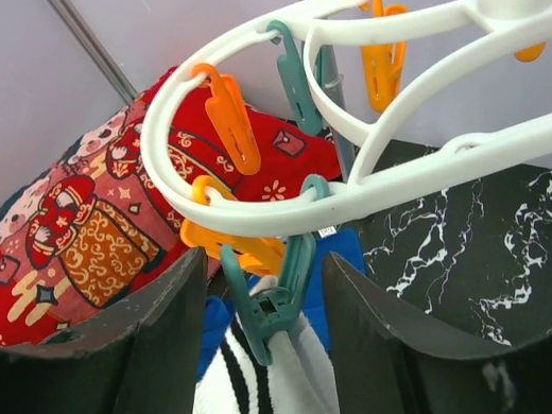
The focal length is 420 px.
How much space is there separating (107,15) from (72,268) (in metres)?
0.514

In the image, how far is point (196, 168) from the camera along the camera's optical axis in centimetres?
61.8

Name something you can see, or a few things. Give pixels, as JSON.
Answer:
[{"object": "teal peg", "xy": [278, 303]}, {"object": "hanger", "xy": [368, 192]}]

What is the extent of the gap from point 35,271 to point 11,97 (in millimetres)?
425

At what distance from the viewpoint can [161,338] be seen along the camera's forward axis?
86 millimetres

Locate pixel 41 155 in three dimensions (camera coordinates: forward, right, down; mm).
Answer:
(881, -507, -112)

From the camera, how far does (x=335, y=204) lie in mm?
136

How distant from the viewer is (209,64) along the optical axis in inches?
7.86

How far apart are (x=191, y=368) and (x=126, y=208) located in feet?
1.705

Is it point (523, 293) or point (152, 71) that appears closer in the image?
point (523, 293)

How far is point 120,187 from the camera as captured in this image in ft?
1.990

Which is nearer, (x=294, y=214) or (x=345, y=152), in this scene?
(x=294, y=214)

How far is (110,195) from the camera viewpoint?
0.604 m

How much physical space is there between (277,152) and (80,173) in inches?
12.09

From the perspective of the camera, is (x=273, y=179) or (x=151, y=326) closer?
(x=151, y=326)

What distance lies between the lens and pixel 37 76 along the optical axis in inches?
32.69

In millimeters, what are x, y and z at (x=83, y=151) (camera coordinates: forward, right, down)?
(660, -311, -90)

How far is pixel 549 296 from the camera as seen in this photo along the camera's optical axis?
20.20 inches
